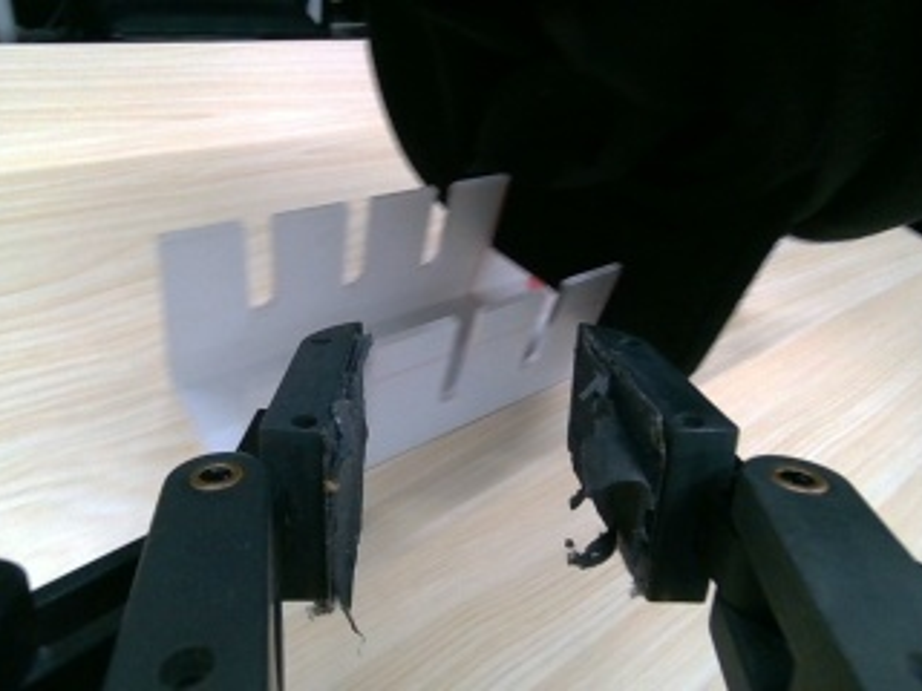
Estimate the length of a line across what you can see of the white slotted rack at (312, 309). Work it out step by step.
Physical span ≈ 16.4 cm
Opposite edges: (167, 365), (613, 290)
Span in pixels = sqrt((613 - 167)^2 + (365 - 290)^2) = 452 px
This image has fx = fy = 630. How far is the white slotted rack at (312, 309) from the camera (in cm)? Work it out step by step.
Distance from the camera = focal length * physical span / span in pixels = 630 * 16.4 / 452 = 22.9 cm
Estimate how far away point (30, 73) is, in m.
0.38
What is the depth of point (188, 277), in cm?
20.0
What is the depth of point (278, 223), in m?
0.21
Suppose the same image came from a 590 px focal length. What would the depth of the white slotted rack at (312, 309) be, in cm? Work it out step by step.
Distance from the camera = focal length * physical span / span in pixels = 590 * 16.4 / 452 = 21.4 cm
